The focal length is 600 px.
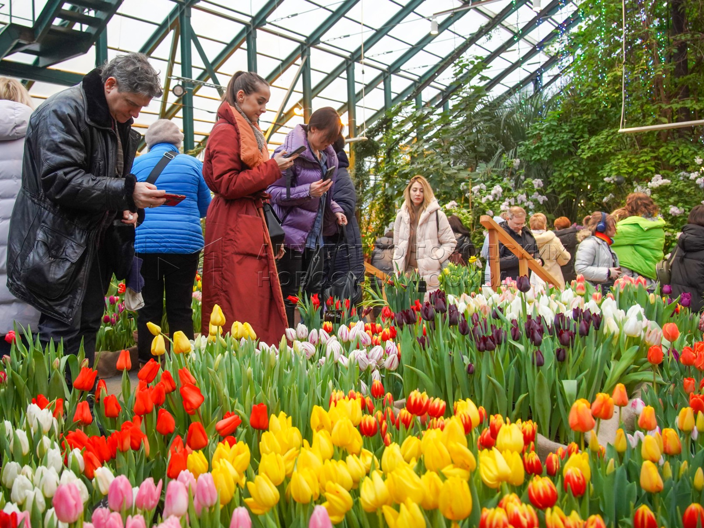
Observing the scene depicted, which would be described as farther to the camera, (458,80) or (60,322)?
(458,80)

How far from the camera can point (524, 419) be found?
1622mm

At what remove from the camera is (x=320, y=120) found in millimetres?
3166

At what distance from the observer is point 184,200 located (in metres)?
3.06

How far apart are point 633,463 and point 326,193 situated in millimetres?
2822

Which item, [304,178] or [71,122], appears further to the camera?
[304,178]

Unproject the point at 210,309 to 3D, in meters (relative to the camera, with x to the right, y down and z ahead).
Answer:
(-0.64, 0.21, 2.70)

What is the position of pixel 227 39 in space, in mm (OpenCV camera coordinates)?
(-2430, -4375, 11683)

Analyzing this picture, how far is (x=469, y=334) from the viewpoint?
6.28 ft

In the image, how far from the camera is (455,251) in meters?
5.42

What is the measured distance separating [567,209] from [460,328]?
30.8ft

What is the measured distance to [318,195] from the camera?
306 cm

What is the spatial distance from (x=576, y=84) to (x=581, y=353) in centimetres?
1049

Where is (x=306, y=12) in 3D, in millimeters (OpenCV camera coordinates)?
(-902, -5041, 12001)

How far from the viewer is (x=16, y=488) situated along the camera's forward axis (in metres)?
0.92

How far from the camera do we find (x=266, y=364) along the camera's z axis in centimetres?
162

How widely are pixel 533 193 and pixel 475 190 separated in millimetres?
960

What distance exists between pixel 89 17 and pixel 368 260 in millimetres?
5931

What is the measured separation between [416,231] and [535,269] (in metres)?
0.96

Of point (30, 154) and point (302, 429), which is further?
point (30, 154)

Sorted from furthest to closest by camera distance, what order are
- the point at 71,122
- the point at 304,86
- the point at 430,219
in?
the point at 304,86
the point at 430,219
the point at 71,122

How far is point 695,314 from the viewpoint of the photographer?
7.82ft

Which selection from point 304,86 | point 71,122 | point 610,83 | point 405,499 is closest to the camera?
point 405,499
